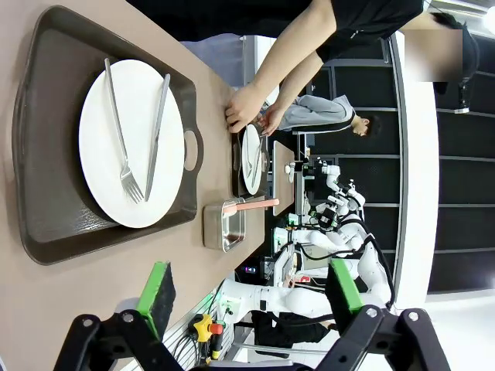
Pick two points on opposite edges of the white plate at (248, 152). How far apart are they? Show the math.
Physical size: about 25.7 cm
Edges: (252, 124), (252, 194)
Size in pixels = 194 - 124 = 70 px
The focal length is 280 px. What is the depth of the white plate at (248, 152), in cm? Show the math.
Distance from the camera = focal length * physical size / size in pixels = 280 * 25.7 / 70 = 102.8 cm
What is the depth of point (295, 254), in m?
2.902
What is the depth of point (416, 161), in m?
3.857
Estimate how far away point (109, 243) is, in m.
0.332
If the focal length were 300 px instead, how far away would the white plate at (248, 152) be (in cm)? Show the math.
Distance from the camera = focal length * physical size / size in pixels = 300 * 25.7 / 70 = 110.1 cm
